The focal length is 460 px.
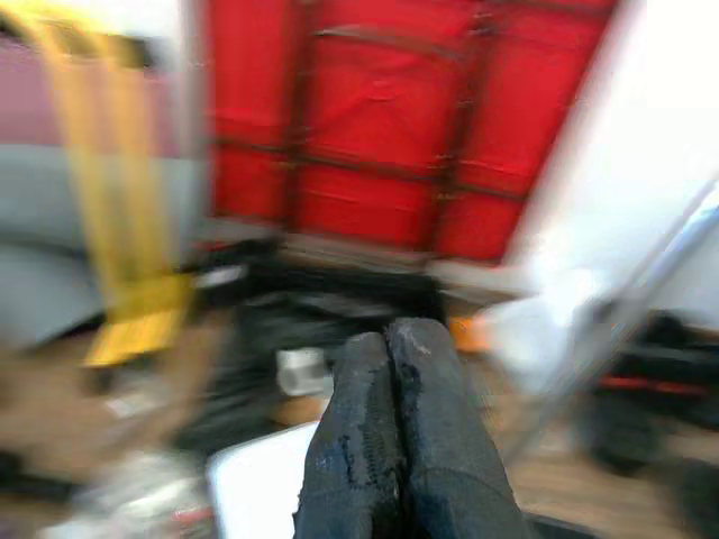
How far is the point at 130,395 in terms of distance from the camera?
3.159 feet

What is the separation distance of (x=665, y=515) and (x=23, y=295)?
1.463 meters

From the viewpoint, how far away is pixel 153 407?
96.8 centimetres

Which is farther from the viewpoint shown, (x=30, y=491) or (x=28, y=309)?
(x=28, y=309)

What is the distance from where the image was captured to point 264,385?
2.806 ft

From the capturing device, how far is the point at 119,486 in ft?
2.733

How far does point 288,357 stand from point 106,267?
451mm

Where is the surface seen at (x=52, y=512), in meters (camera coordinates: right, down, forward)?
(-0.587, 0.452, 0.829)

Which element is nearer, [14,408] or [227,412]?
[227,412]

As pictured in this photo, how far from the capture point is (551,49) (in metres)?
0.932

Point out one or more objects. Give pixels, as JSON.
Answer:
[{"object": "dustpan", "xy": [253, 482]}]

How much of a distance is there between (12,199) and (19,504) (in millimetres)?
592

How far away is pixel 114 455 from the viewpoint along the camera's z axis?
35.54 inches

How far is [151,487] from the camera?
0.849 meters

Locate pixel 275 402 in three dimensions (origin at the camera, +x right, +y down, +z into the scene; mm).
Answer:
(-187, 268, 902)

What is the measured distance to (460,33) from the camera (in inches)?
36.25

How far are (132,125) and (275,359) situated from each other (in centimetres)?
53.3
